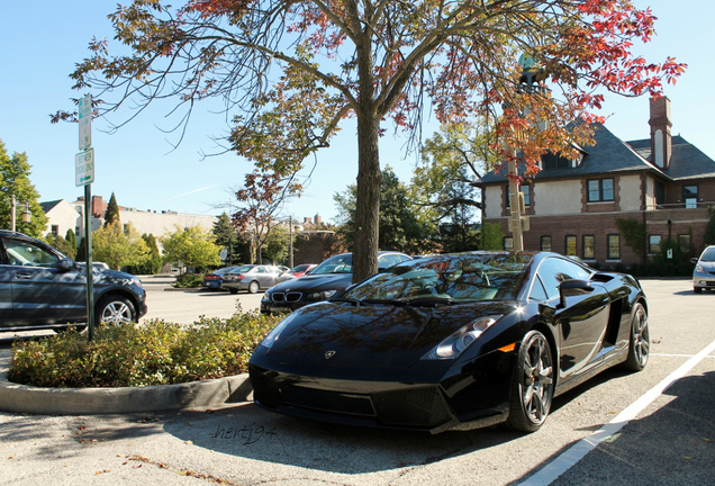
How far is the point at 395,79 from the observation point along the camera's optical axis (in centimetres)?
822

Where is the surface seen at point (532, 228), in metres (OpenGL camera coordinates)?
(13.32, 1.07, -43.72)

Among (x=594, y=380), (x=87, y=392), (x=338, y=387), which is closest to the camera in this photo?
(x=338, y=387)

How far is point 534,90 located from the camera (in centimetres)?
832

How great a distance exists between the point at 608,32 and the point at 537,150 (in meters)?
2.29

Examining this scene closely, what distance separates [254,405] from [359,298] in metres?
1.23

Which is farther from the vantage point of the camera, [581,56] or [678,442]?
[581,56]

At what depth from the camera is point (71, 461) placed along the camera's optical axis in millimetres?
3510

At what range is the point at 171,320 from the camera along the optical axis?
1285 centimetres

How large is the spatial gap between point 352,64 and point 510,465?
24.1 ft

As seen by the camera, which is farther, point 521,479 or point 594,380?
point 594,380

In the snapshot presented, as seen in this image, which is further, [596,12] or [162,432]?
[596,12]

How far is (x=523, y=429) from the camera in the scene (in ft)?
12.8

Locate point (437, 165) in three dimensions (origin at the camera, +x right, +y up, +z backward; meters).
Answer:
(7.39, 7.08, -52.72)

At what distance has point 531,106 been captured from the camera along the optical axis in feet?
28.2

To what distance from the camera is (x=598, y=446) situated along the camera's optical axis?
3662mm

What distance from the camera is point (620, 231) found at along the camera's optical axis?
39906mm

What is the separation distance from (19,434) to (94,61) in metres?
5.16

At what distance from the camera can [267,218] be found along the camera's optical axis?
28.3 feet

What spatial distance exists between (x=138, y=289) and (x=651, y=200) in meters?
39.7

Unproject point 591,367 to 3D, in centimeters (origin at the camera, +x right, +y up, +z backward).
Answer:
(204, -108, -499)

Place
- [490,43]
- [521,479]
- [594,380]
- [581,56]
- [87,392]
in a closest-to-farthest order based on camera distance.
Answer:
[521,479] → [87,392] → [594,380] → [581,56] → [490,43]

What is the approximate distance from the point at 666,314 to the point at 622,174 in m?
31.0
